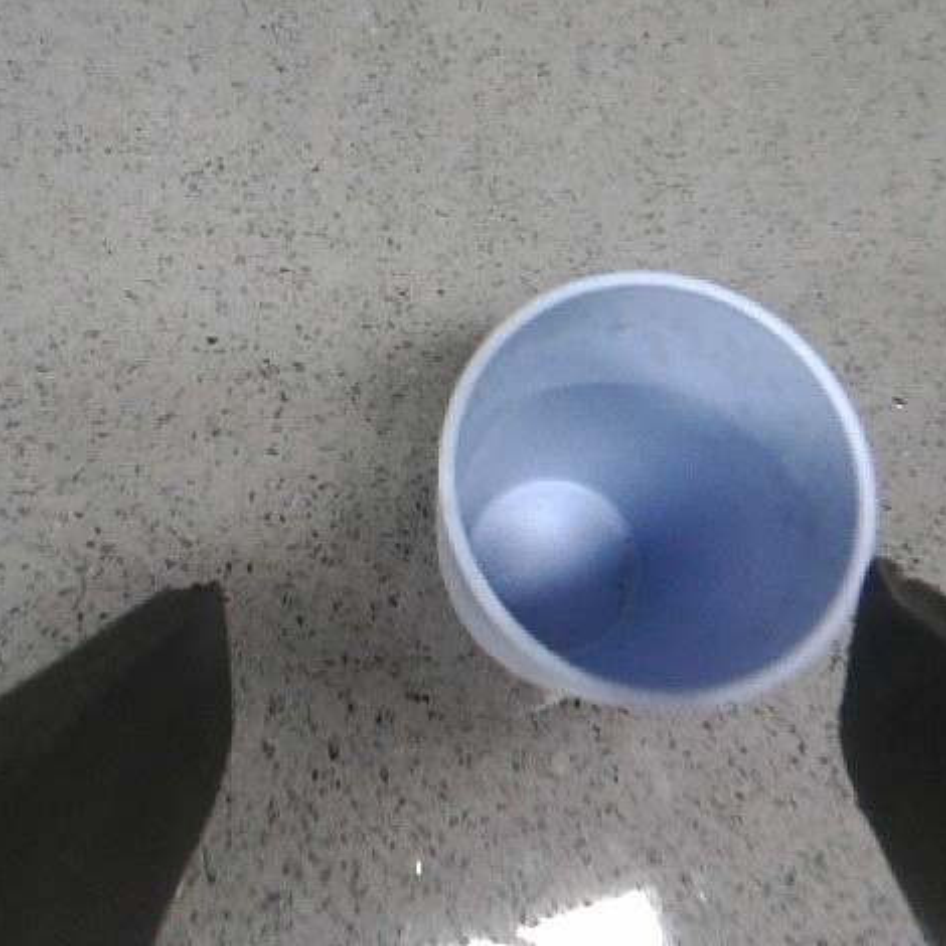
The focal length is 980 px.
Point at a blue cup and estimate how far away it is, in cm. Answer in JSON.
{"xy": [661, 484], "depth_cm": 25.1}
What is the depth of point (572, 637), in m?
0.266
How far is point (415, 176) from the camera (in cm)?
30.2
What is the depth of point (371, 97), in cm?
30.8
